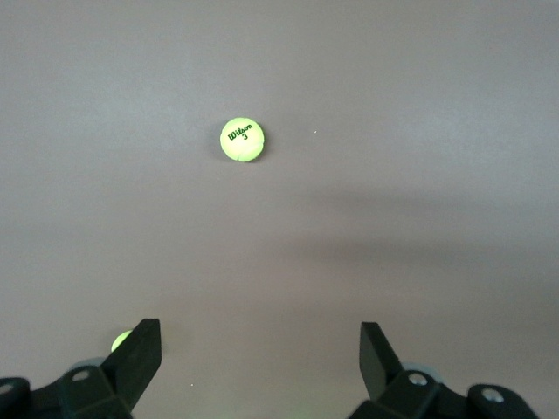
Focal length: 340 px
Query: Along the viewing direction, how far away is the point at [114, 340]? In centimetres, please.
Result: approximately 62.9 centimetres
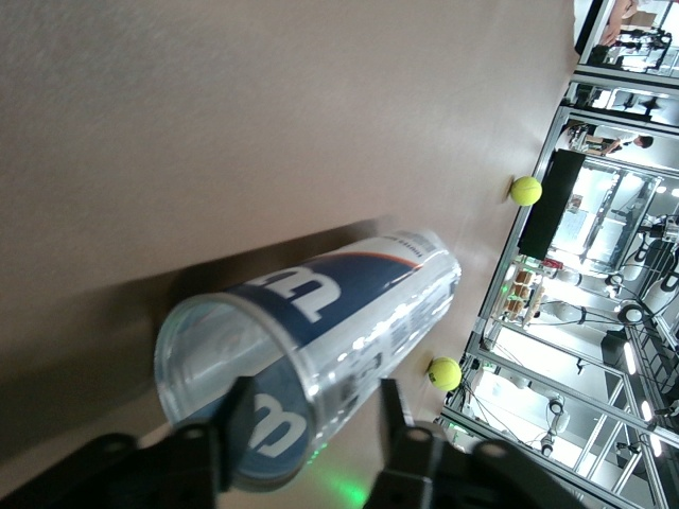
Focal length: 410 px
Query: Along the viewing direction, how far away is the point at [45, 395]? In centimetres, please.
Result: approximately 12.7 centimetres
